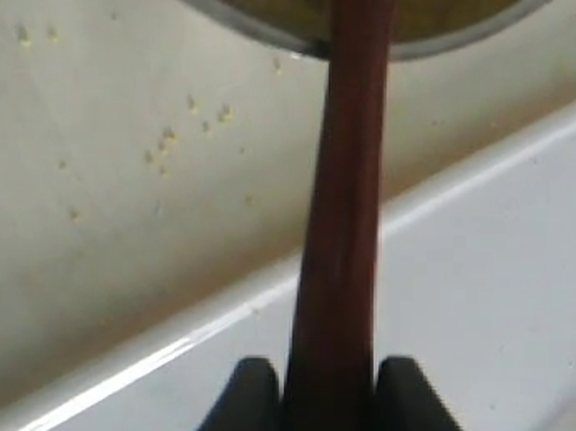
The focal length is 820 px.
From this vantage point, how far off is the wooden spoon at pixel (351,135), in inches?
About 4 inches from the camera.
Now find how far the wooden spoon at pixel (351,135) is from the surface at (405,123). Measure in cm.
Just about 12 centimetres.
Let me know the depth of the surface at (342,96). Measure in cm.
Roughly 11 centimetres from the viewpoint.
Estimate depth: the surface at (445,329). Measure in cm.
Looks like 28 centimetres.
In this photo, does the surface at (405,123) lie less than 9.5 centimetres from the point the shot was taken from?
Nope.
